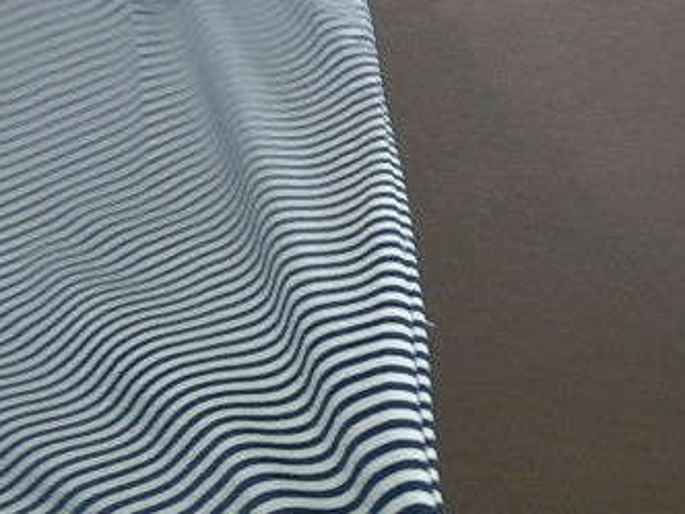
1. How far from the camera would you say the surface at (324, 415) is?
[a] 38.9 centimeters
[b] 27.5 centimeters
b
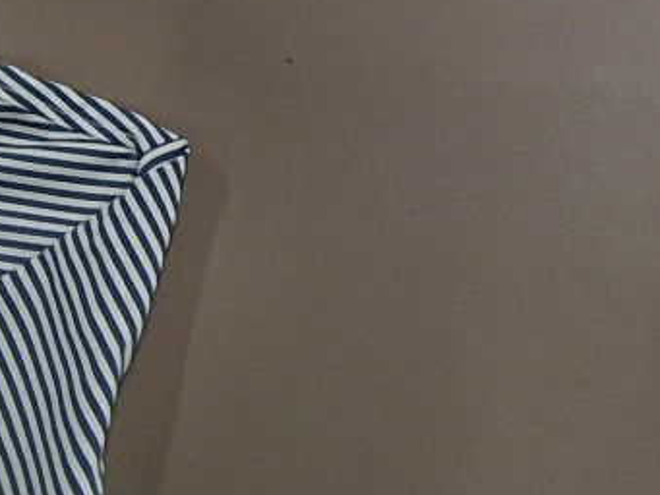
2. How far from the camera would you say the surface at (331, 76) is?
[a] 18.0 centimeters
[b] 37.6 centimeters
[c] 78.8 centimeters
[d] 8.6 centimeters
b
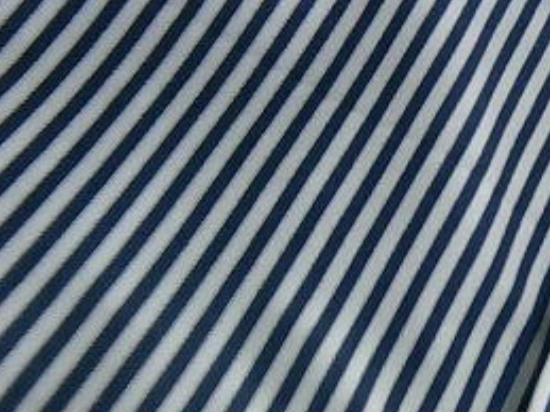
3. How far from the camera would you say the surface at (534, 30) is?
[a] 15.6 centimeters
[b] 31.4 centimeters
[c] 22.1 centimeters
c
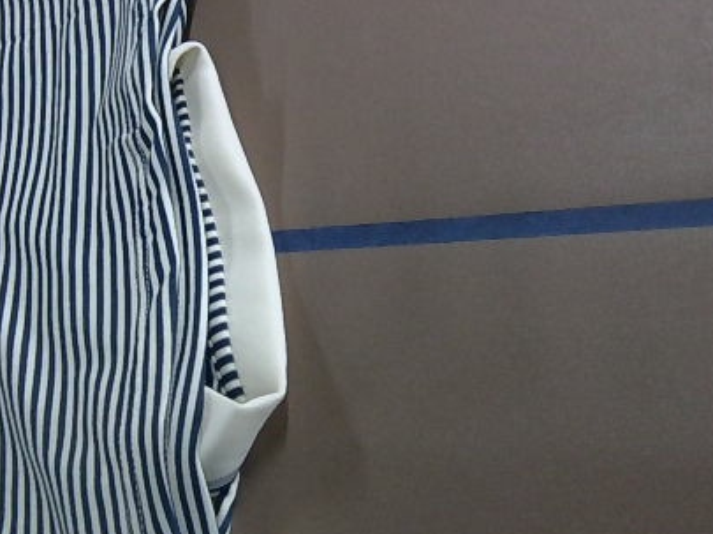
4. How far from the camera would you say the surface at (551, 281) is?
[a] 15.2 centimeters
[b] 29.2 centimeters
b
